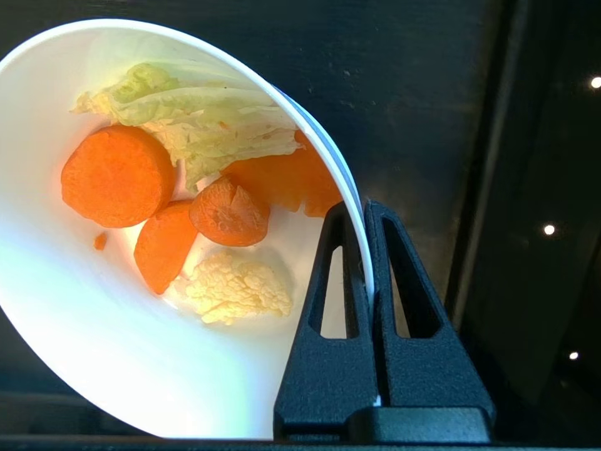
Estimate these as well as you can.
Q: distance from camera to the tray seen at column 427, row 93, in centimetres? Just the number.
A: 15.2
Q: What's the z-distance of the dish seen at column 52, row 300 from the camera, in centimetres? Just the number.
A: 14.3
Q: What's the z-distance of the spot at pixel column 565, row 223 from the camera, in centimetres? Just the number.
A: 16.6
